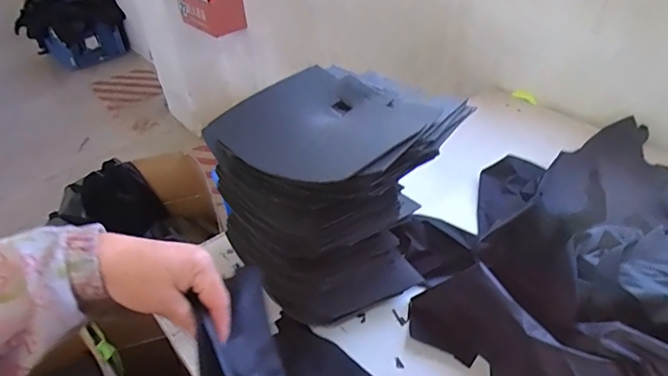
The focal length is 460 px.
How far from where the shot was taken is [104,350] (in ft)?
3.26

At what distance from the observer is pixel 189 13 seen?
188.1 centimetres

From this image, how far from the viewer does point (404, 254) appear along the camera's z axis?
0.67 m

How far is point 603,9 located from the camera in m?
0.85

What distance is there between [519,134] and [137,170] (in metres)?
1.07

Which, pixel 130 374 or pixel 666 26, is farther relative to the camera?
pixel 130 374

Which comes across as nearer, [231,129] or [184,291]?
[184,291]

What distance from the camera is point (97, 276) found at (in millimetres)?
357

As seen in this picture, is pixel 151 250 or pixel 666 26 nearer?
pixel 151 250

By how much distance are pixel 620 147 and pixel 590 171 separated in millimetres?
129

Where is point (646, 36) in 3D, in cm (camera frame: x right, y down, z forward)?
(55.9, -27.1, 81.5)

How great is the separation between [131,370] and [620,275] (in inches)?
39.56

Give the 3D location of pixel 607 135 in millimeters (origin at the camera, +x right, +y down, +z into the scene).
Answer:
(518, -99, 863)

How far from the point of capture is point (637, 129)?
0.86m

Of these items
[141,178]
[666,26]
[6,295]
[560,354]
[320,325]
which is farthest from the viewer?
[141,178]

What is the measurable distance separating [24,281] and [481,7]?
3.443ft

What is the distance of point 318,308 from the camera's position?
1.985ft

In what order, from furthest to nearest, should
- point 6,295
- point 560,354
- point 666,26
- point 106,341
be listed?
point 106,341 → point 666,26 → point 560,354 → point 6,295

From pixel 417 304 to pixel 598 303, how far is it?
21.5 cm

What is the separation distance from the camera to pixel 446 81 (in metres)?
1.20

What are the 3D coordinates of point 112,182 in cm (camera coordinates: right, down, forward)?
(-64.3, -1.7, 135.2)

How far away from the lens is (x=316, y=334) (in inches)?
23.44

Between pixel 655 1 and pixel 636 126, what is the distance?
22.0 cm
